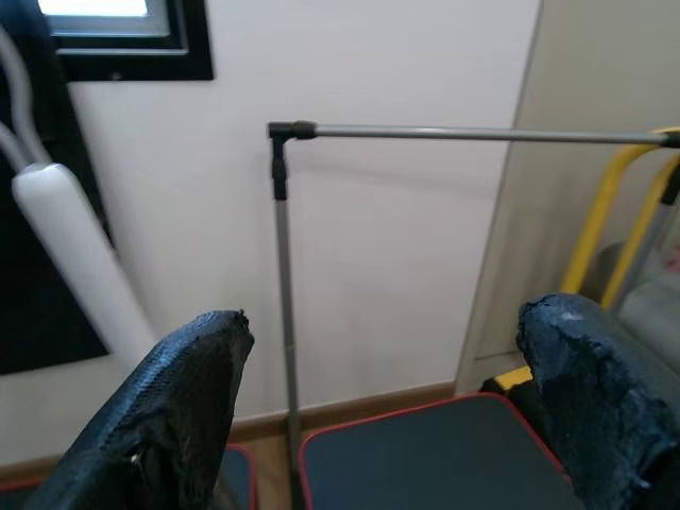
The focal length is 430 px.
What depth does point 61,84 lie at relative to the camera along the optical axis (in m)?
0.575

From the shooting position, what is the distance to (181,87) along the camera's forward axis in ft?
2.103

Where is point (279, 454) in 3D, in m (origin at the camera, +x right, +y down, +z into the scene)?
(-0.148, 0.487, 1.030)

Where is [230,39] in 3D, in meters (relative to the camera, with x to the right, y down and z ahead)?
(-0.163, -0.308, 0.626)

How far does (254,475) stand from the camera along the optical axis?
517mm

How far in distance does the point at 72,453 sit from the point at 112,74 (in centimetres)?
67.8

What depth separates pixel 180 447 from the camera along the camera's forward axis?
67mm

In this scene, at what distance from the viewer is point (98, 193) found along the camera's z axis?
652 mm

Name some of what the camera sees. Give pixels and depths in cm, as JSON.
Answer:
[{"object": "grey clothes rail", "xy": [286, 307], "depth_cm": 73.5}]

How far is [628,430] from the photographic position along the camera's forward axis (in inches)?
2.53

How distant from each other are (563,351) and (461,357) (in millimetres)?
1110

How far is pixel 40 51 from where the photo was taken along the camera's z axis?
0.554 m

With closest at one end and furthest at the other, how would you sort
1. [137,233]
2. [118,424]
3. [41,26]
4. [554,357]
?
[118,424] < [554,357] < [41,26] < [137,233]

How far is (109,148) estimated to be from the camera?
0.654 meters

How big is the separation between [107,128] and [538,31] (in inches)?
28.37

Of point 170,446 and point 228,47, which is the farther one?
point 228,47

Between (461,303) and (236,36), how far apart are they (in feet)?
2.388

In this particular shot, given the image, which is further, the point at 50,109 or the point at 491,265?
the point at 491,265
